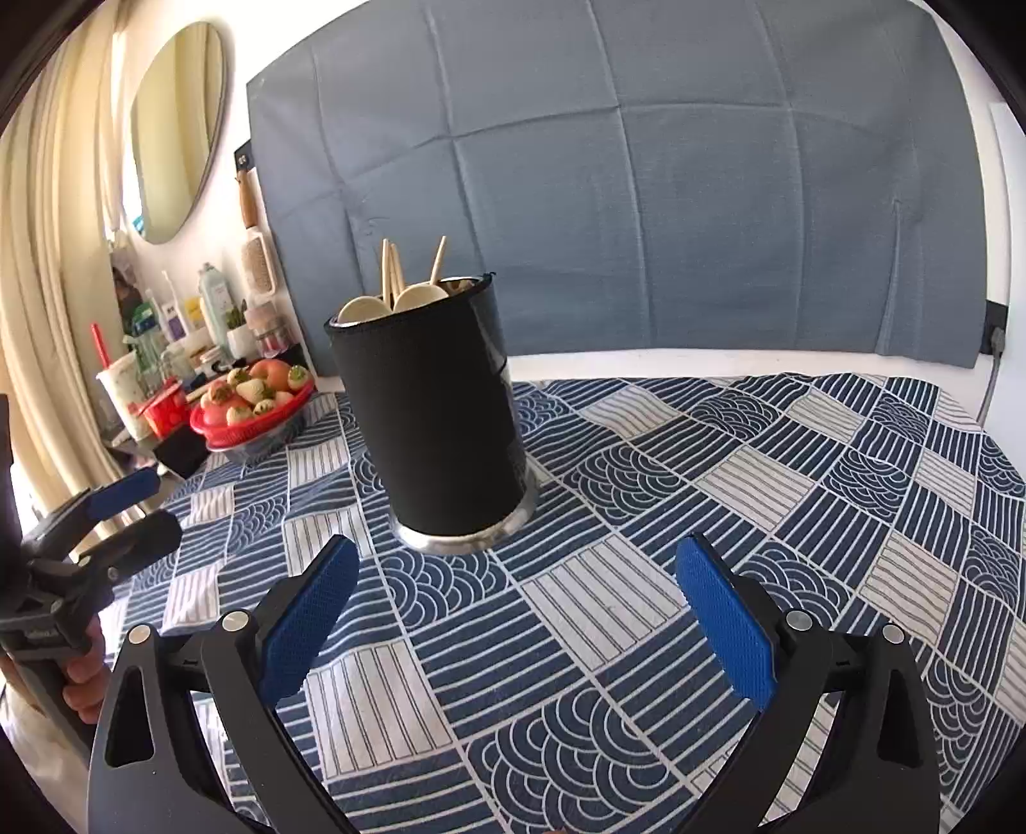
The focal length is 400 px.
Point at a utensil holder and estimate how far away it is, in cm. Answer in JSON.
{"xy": [425, 378], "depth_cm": 20.1}
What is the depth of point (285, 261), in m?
0.559
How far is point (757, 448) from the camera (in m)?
0.285
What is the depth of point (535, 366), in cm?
50.5
